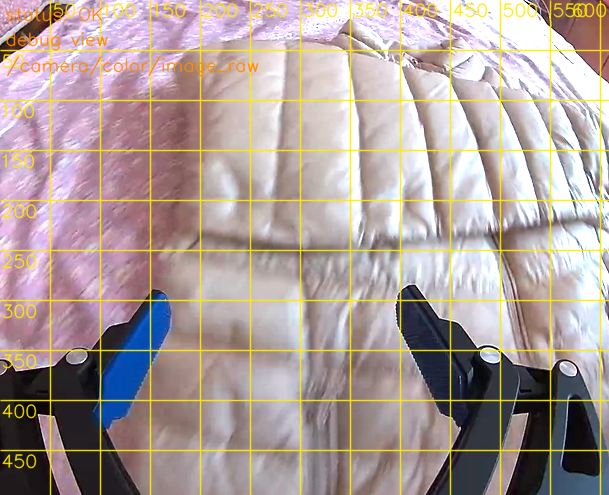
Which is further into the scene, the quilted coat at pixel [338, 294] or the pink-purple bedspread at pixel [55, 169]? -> Given the quilted coat at pixel [338, 294] and the pink-purple bedspread at pixel [55, 169], the farther one from the lens is the pink-purple bedspread.
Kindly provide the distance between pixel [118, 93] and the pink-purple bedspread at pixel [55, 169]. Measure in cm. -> Measured point to point, pixel [118, 93] and the pink-purple bedspread at pixel [55, 169] are 10.5 cm apart.
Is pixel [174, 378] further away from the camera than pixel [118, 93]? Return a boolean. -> False
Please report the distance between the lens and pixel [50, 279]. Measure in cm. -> Pixel [50, 279] has a depth from the camera of 15.3 cm.
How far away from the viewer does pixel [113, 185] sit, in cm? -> The range from the camera to pixel [113, 185] is 19.3 cm.
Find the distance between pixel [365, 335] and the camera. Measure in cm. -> Judging by eye, pixel [365, 335] is 15.1 cm from the camera.
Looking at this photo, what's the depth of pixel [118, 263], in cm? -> The camera is separated from pixel [118, 263] by 16.7 cm.
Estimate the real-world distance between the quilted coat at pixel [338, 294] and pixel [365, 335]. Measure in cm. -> As the crow flies, the quilted coat at pixel [338, 294] to pixel [365, 335] is 2.5 cm.
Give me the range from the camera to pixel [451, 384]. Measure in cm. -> The distance between the lens and pixel [451, 384] is 7.1 cm.
